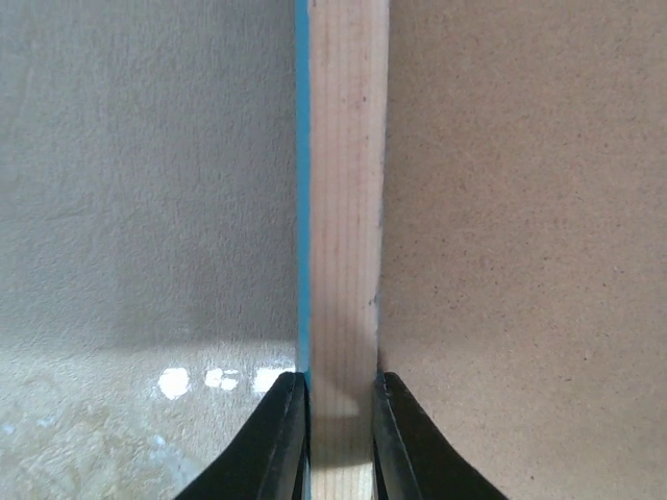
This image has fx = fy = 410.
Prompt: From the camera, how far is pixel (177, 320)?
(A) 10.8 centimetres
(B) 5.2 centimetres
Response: (A) 10.8 centimetres

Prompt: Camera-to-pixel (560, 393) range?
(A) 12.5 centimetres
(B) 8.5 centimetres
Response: (A) 12.5 centimetres

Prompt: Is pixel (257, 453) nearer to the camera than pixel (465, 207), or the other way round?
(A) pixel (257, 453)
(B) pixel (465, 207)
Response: (A) pixel (257, 453)

